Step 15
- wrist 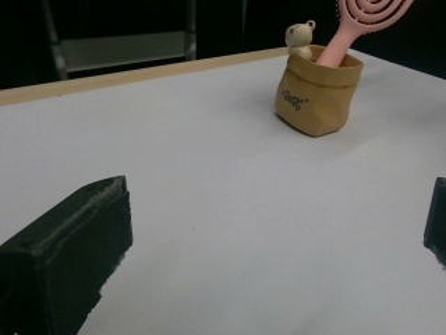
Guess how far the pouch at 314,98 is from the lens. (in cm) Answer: 29.7 centimeters
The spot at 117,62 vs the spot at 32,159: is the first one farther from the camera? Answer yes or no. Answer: yes
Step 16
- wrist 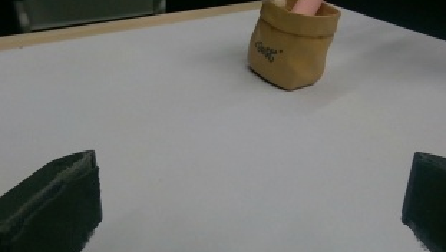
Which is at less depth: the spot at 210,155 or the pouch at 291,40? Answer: the spot at 210,155
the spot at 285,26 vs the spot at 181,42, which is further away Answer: the spot at 181,42
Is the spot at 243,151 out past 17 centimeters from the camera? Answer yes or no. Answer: yes
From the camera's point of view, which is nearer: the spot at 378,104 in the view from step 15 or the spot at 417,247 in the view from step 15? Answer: the spot at 417,247 in the view from step 15
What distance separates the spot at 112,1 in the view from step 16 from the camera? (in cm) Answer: 175.3 centimeters
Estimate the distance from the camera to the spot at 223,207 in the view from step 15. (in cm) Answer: 23.1 centimeters
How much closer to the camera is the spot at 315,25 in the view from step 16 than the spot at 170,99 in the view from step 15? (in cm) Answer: 8.9 centimeters
